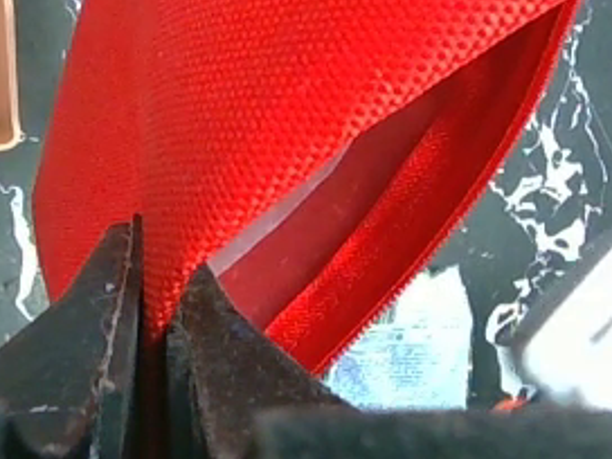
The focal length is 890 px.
Q: Tell me how far into the scene the spot at pixel (543, 120) sits, measured from the camera. (Unit: inches) Format: JSON
A: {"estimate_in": 17}
Q: What's the depth of the spot at pixel (471, 343) in this frame? (Unit: inches) Format: JSON
A: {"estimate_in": 18}
Q: what is distance of the spot at pixel (167, 84) to the camera
(Unit: inches) Format: JSON
A: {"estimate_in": 5}
Q: Give me the depth of the spot at pixel (336, 230). (Unit: inches) Format: JSON
A: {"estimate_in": 7}
Q: Say how far the spot at pixel (471, 343) is from the spot at pixel (302, 34). (Unit: inches) Format: JSON
A: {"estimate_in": 15}
Q: how far is the spot at pixel (93, 291) from the spot at pixel (543, 120) in real life
(Unit: inches) Format: JSON
A: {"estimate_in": 14}
